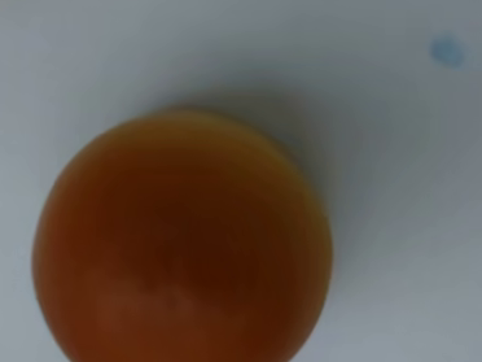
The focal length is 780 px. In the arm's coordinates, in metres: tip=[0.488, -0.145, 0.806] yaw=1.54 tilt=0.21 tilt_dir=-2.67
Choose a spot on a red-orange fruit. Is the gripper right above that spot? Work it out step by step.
Red-orange fruit: pixel (184, 245)
Where the gripper would land: (262, 223)
Error right in the image ≈ -0.015 m
Error up in the image ≈ -0.003 m
Image right, in the arm's axes = (cos(yaw), sin(yaw)) = (cos(1.54), sin(1.54)) = (0.031, 1.000)
Image up, in the arm's axes = (-sin(yaw), cos(yaw)) = (-1.000, 0.031)
Move = error right × image right + error up × image up = -0.015 × (0.031, 1.000) + (-0.003) × (-1.000, 0.031) = (0.003, -0.015) m
New position = tip + move = (0.488, -0.145) + (0.003, -0.015) = (0.491, -0.160) m
Length of the move = √(0.003² + (-0.015)²) = 0.015 m
Lined up (within 0.02 m)? 0.015 < 0.02, so yes
